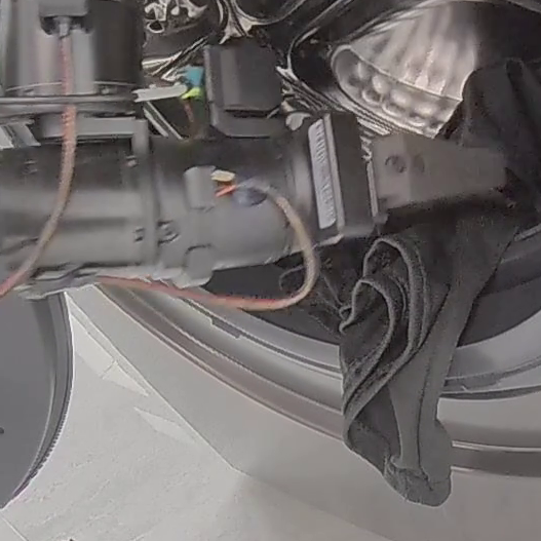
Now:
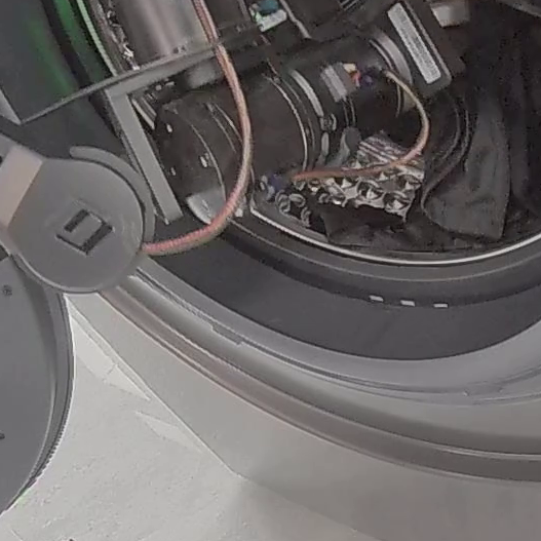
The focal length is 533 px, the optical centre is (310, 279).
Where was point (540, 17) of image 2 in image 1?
[538, 13]
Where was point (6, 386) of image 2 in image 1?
[5, 381]
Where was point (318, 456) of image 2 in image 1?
[317, 450]
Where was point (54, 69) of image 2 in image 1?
hidden
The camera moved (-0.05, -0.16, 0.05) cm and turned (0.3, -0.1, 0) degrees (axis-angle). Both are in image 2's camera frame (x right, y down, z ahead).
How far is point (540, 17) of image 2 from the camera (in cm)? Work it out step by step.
Same point in image 1: (538, 13)
Lens distortion: too large to triangulate
Depth by eye ≈ 33.8 cm
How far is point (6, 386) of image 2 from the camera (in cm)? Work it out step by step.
Same point in image 1: (5, 381)
Lens distortion: too large to triangulate
Depth by eye ≈ 33.9 cm
